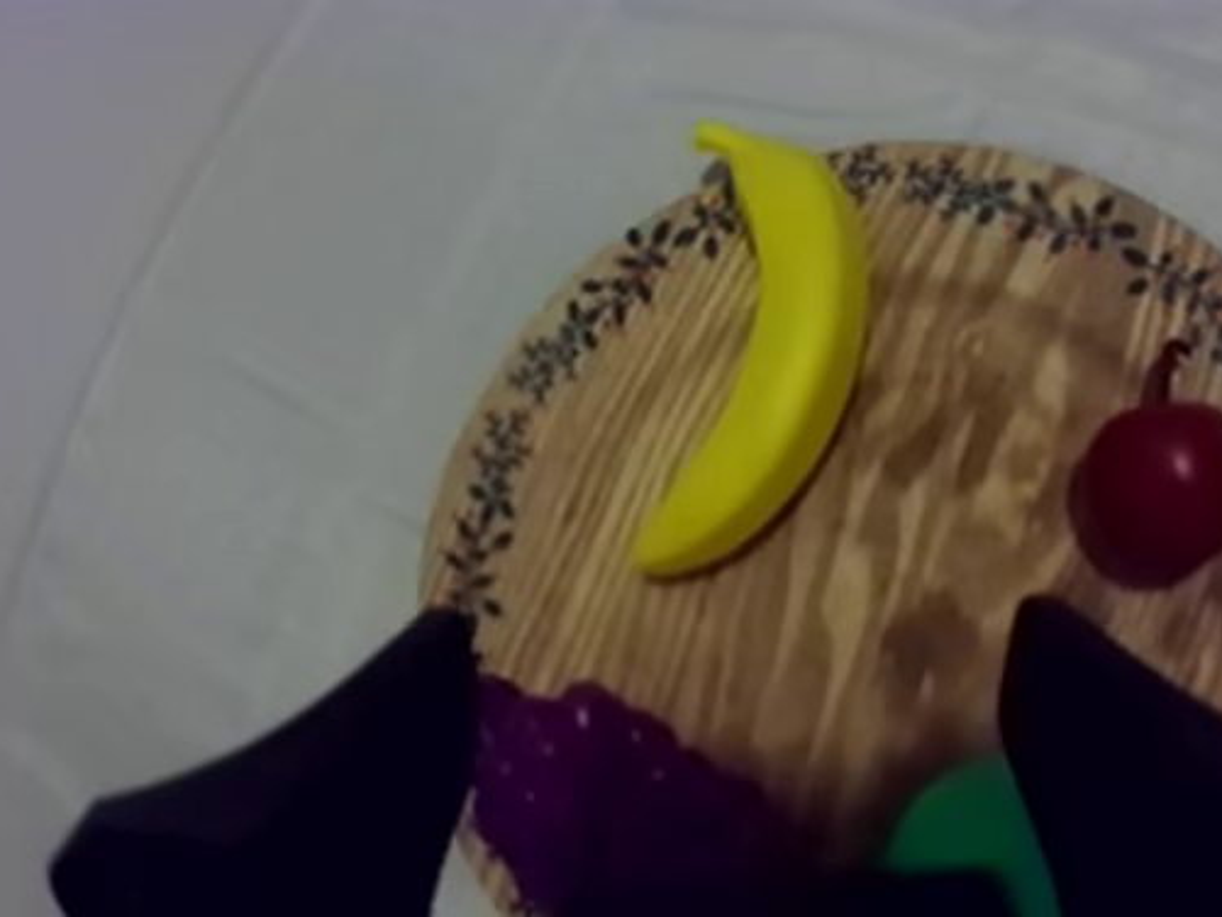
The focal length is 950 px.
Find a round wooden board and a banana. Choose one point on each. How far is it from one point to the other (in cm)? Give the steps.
Round wooden board: pixel (811, 657), depth ≈ 29.7 cm
Banana: pixel (754, 459), depth ≈ 28.7 cm
Offset in the image plane ≈ 6.6 cm
Depth offset = 29.7 − 28.7 = 1.0 cm
Distance = √(offset in the image plane² + depth offset²) = √(6.6² + 1.0²) = 6.7 cm
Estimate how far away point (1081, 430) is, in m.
0.286
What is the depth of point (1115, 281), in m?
0.286
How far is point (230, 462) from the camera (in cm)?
40.7
